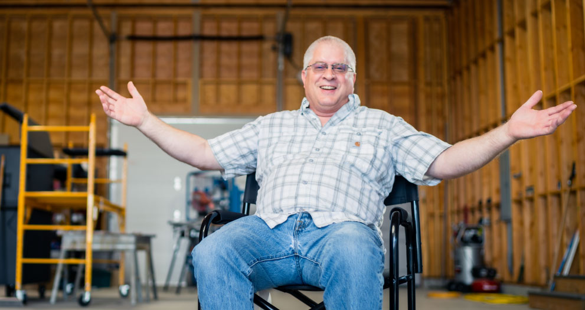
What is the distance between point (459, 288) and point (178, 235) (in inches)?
171

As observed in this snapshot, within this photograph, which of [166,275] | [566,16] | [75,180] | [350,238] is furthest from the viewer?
[166,275]

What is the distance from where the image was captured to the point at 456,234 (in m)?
8.93

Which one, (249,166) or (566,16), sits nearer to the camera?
(249,166)

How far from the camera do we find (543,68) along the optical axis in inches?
261

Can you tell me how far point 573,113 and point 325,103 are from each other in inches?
175

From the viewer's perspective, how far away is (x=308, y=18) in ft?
34.6

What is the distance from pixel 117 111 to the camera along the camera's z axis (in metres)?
2.24

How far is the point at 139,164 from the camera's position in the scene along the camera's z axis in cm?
1016

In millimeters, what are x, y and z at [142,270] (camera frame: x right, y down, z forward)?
(-2428, 1874, 9758)

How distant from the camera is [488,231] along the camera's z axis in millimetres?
8391

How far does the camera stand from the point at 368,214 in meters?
2.22

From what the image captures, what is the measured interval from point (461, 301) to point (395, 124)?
4.56 metres

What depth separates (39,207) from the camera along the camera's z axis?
222 inches

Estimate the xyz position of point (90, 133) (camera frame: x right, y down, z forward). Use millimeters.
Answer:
(-1721, -186, 5137)

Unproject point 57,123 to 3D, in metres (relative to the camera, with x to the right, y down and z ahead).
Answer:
(-3.99, -0.54, 10.23)

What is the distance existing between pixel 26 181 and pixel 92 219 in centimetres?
96

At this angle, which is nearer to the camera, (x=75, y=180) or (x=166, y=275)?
(x=75, y=180)

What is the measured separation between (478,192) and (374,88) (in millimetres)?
2628

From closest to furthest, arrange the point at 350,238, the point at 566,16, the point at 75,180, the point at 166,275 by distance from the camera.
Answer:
1. the point at 350,238
2. the point at 566,16
3. the point at 75,180
4. the point at 166,275

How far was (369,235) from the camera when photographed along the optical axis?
1928mm

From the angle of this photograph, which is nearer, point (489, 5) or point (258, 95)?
point (489, 5)

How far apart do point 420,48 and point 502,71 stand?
2546 millimetres
